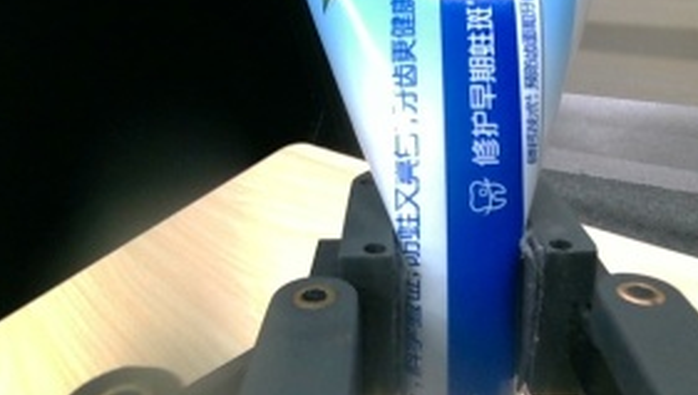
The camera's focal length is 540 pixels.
point-to-point distance the surface at x=580, y=150–the surface at x=33, y=68 (inches):
57.1
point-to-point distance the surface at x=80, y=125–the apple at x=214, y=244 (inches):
not in frame
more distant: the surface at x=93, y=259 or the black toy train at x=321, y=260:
not found
